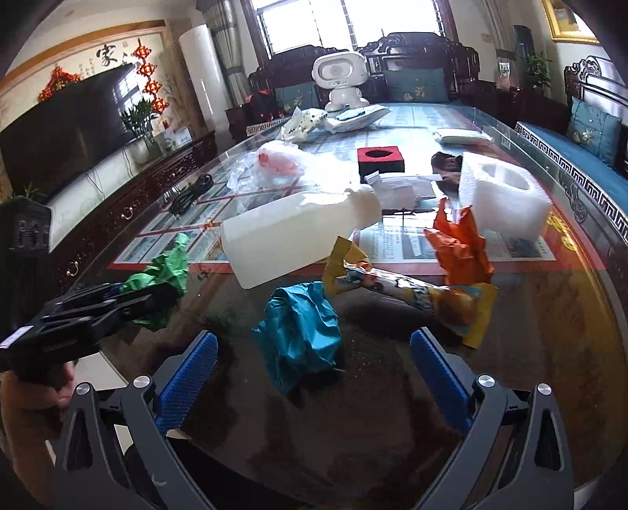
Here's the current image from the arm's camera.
Query: If objects in the photo were listed from top to bottom, which of the white robot toy or the white foam block located at (506, 200) would come earlier?
Result: The white robot toy
Query: If the aim is to nudge the yellow printed snack wrapper so it ends up nearer the white plastic bottle located at (291, 239), should the gripper contact the yellow printed snack wrapper on its left or right side from the camera's perspective?
Result: Right
Query: If you widened the canvas to add room next to the yellow printed snack wrapper on the side away from the white plastic bottle located at (291, 239), which edge would you extend, left or right?
Result: Right
Query: In a depth map from this camera where larger values mean farther, would the white foam block located at (506, 200) have a smaller value than the white robot toy?
Result: Yes
Query: Would a robot that believes the white foam block located at (506, 200) is further right than the white robot toy in this view be mistaken?
Result: No
Query: Turned a quarter turn counterclockwise, would the white robot toy sit above the white foam block located at (506, 200) in the picture?
Result: No
